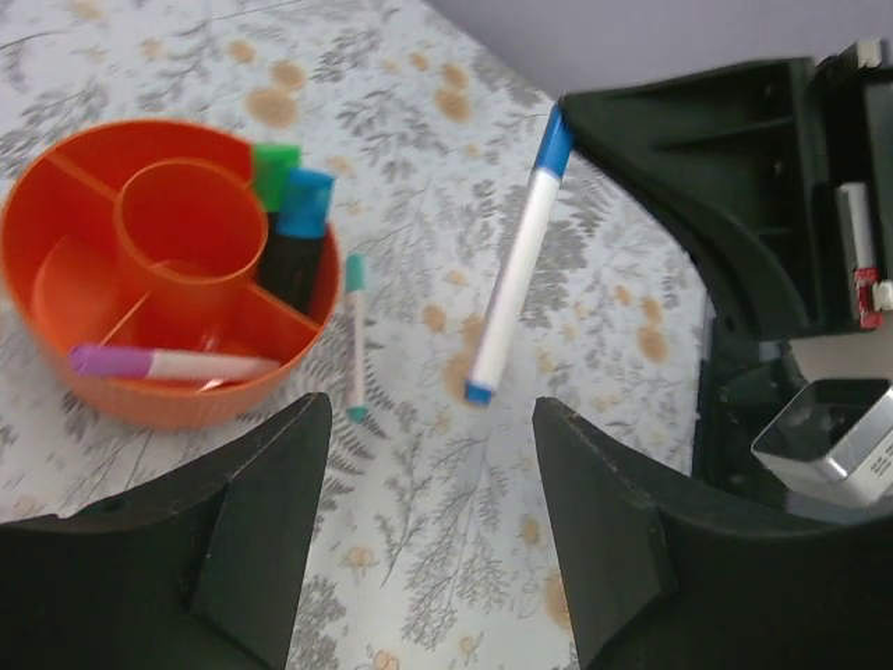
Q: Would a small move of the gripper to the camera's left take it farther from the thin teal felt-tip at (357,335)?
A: no
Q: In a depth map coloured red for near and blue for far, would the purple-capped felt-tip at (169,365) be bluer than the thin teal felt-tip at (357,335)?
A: no
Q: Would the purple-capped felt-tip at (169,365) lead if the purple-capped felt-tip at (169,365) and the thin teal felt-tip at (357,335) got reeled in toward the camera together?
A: yes
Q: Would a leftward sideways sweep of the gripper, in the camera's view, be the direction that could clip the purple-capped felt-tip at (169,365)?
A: yes
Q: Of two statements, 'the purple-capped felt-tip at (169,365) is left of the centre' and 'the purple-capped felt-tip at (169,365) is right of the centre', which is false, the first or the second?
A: the second
